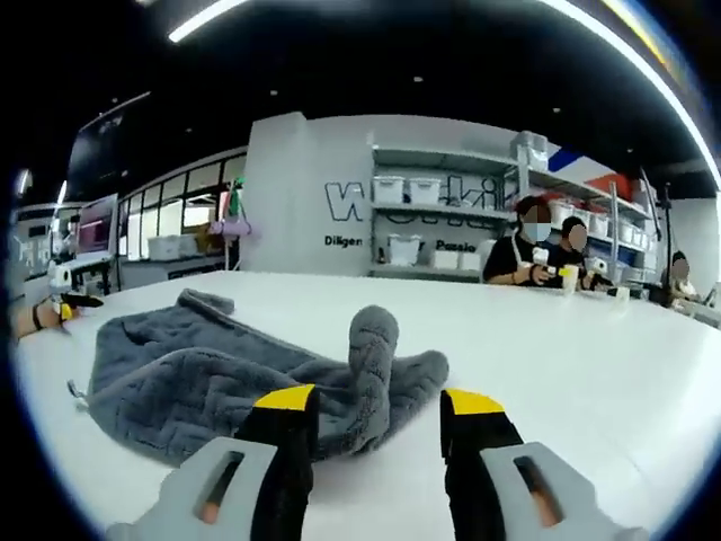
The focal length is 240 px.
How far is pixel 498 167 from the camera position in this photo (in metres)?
2.071

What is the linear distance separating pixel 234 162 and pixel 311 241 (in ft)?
7.715

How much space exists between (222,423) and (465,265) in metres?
2.217

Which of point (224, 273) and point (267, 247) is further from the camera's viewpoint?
point (267, 247)

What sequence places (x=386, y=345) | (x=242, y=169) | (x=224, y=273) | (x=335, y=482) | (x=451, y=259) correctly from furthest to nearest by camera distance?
(x=242, y=169) → (x=451, y=259) → (x=224, y=273) → (x=386, y=345) → (x=335, y=482)

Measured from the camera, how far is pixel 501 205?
247.1 cm

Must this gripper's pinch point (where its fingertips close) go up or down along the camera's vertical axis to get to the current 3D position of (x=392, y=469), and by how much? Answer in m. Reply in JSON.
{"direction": "down", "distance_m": 0.076}

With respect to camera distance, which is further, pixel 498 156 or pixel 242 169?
pixel 242 169

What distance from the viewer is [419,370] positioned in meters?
0.245

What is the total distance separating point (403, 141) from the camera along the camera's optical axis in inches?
99.00

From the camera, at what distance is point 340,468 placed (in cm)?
12.9

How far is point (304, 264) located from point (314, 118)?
195.8 cm

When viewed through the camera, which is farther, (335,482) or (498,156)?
(498,156)

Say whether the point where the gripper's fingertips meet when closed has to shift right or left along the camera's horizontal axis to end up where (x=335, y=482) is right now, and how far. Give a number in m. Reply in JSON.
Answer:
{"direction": "left", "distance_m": 0.038}

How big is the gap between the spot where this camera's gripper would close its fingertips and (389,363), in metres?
0.036

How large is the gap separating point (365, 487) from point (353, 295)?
587 millimetres

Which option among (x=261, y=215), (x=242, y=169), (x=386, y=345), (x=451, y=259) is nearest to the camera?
(x=386, y=345)

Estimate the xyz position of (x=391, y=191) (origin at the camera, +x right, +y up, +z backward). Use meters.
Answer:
(0.145, 0.824, -2.024)

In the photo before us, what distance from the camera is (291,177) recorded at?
253.8cm

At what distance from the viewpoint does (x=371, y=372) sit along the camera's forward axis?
0.151 m

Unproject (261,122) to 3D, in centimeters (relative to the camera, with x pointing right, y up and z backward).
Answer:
(-152.1, 215.6, -238.7)

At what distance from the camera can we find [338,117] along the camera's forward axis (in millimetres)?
2511

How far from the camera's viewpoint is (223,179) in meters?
3.293

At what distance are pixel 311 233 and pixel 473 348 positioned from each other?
2.672 meters

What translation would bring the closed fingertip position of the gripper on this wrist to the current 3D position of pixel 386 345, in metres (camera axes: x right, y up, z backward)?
(-0.002, 0.008, -0.048)

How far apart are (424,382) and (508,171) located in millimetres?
2773

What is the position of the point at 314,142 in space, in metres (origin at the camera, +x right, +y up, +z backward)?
(-0.765, 1.778, -2.572)
